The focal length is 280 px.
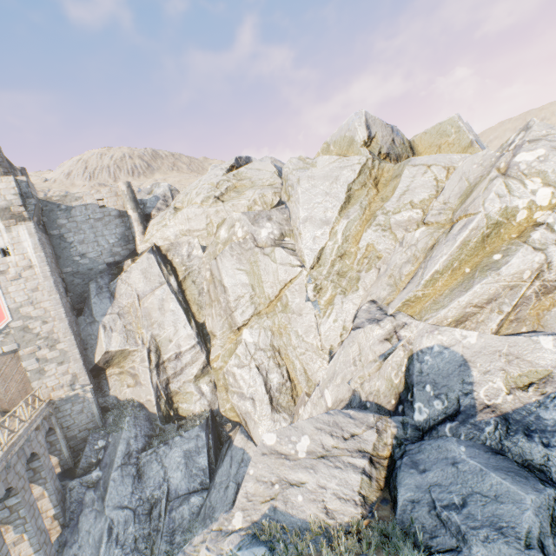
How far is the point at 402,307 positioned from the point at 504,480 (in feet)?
18.7

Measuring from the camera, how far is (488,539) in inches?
168

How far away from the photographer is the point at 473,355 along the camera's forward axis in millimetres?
6918

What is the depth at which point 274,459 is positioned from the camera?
6.88 metres

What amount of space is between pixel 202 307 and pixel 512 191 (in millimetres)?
18453

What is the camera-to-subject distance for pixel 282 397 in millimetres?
14891

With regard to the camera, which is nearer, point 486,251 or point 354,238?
point 486,251

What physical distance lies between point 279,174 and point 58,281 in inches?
733

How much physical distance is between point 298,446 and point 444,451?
329 centimetres

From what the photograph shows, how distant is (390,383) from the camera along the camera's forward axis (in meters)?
8.62

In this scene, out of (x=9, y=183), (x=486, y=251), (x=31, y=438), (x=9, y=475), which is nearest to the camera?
(x=486, y=251)

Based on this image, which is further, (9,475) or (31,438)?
(31,438)

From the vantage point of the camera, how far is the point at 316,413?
10.9m

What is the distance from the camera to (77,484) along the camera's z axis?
56.0 feet

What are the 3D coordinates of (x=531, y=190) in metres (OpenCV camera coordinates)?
(7.44, -2.56, 8.16)

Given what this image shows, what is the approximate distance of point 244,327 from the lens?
17000 millimetres

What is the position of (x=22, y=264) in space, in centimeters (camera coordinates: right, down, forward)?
(-1688, -89, 1834)

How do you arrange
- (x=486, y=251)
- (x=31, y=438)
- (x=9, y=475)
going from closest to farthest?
1. (x=486, y=251)
2. (x=9, y=475)
3. (x=31, y=438)

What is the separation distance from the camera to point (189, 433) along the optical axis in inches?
671

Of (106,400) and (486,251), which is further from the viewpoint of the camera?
(106,400)

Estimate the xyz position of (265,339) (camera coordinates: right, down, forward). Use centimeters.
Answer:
(-73, 353, 1603)

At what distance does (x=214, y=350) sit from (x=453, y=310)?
50.4 feet

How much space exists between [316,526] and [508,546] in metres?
3.08
